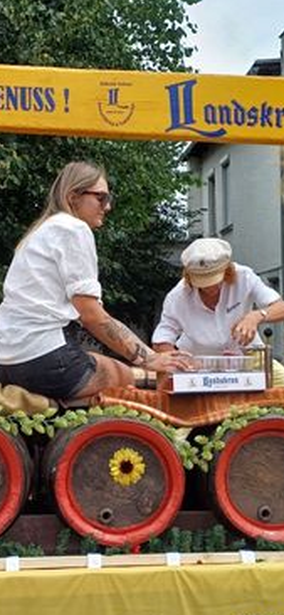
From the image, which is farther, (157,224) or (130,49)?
(157,224)

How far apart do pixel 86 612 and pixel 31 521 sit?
400 mm

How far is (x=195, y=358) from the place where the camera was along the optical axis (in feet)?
9.27

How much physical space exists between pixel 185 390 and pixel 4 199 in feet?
18.8

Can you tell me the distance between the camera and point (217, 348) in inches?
128

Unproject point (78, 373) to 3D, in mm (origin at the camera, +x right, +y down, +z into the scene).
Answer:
(-188, 195, 2765)

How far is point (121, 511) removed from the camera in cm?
263

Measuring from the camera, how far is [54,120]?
9.49 ft

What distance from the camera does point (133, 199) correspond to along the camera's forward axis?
32.6 feet

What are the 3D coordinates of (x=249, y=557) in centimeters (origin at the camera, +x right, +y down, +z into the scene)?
(29, 66, 248)

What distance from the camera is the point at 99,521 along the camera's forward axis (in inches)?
103

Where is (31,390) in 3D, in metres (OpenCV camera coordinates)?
(-0.33, 0.25, 2.78)

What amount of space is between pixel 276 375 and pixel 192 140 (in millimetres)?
986

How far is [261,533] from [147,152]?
769cm

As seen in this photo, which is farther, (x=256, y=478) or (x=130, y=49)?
(x=130, y=49)

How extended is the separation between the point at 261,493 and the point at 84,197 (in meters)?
1.05

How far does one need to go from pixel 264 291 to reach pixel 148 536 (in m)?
1.02

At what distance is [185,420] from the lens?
2.75 meters

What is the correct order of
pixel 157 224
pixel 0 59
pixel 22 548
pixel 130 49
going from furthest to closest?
pixel 157 224
pixel 130 49
pixel 0 59
pixel 22 548

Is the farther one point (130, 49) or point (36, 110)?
point (130, 49)

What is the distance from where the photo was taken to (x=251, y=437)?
2696 millimetres

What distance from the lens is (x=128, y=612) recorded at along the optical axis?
2.38 meters

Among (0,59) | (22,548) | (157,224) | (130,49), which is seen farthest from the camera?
(157,224)
